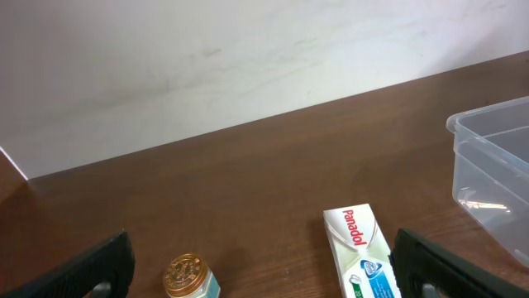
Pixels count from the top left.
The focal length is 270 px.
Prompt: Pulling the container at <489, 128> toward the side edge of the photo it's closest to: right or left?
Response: Right.

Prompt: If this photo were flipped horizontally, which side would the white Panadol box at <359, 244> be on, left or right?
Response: Left.

